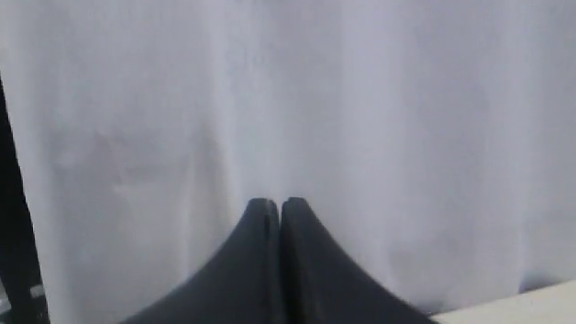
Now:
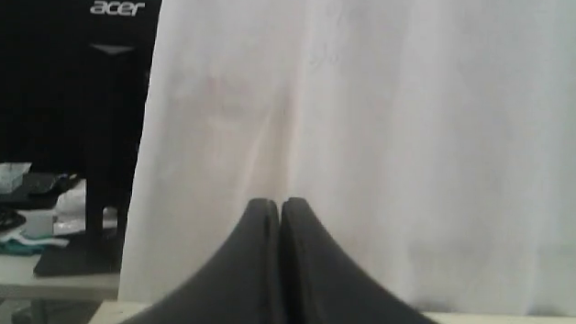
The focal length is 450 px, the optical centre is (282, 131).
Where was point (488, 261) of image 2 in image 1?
[473, 246]
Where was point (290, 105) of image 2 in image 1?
[215, 149]
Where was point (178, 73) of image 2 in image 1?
[55, 144]
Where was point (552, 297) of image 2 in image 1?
[543, 264]
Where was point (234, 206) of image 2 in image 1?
[176, 272]
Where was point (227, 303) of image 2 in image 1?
on the gripper
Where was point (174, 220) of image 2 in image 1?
[107, 305]
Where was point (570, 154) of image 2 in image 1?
[553, 119]
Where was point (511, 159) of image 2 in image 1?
[487, 139]
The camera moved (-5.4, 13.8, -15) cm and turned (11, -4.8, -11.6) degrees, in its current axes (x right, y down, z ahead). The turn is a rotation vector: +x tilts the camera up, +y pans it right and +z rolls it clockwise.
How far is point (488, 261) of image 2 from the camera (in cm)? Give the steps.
Match in image 1: (473, 246)
Lens distortion: small
Corrected for the turn = (473, 246) rotated by (-11, 4.8, 11.6) degrees = (497, 397)
Shift in y = 397 - 261 = 136 px
Pixels from centre = 397 - 131 = 266 px
Depth = (focal length × move down - pixels from centre × move ahead) / shift = (450 × 13.8 - 266 × (-15)) / 136 = (6210 - (-3990)) / 136 = 10200 / 136 = 75.0 cm
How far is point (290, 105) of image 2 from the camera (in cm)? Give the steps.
Match in image 1: (215, 149)
Lens distortion: small
Corrected for the turn = (215, 149) rotated by (-11, 4.8, 11.6) degrees = (241, 226)
Shift in y = 226 - 105 = 121 px
Pixels from centre = 226 - 131 = 95 px
Depth = (focal length × move down - pixels from centre × move ahead) / shift = (450 × 13.8 - 95 × (-15)) / 121 = (6210 - (-1425)) / 121 = 7635 / 121 = 63.1 cm
